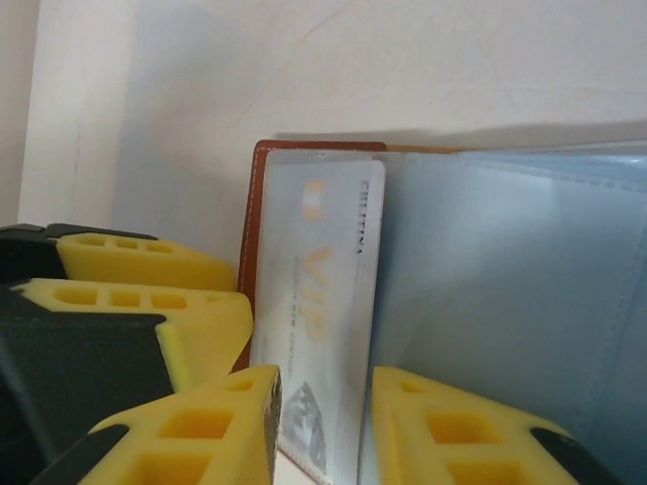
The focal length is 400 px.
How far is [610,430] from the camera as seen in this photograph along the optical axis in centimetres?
7.0

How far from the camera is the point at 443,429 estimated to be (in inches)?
2.82

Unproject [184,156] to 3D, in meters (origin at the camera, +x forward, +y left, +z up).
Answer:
(0.196, 0.068, 0.043)

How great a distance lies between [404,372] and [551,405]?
2.8 cm

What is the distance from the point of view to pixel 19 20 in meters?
0.447

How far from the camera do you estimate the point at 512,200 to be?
83 mm

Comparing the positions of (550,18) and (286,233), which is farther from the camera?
(286,233)

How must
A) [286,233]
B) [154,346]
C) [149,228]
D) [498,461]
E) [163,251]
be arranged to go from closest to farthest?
[498,461]
[154,346]
[286,233]
[163,251]
[149,228]

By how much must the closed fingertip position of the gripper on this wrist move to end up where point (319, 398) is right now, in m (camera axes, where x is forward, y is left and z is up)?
(0.021, 0.002, -0.011)

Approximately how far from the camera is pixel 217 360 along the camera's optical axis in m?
0.118

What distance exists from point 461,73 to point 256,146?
3.03 inches

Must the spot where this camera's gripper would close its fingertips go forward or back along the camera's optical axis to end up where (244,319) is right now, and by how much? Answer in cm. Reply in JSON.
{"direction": "forward", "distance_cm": 3.6}

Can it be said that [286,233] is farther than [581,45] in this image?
Yes

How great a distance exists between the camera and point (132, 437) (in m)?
0.061

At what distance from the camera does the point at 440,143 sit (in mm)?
104

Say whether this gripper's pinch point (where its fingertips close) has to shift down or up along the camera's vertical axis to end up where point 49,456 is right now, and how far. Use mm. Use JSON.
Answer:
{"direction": "down", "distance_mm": 17}

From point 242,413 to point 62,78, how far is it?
418mm

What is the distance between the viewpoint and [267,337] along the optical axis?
133mm

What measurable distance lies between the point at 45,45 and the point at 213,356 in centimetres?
47.1

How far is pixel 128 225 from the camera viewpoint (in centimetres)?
23.8

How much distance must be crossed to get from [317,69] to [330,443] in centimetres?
11.9

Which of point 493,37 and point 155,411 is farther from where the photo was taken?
point 493,37

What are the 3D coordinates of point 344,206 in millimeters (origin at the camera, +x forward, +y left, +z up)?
(108, -6, 10)

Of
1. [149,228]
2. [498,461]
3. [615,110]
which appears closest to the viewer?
[498,461]

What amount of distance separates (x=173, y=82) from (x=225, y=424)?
0.631 ft

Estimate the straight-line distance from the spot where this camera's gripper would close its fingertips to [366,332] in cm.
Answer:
1.7

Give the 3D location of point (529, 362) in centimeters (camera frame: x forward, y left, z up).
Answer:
(7.9, -4.2, -2.4)
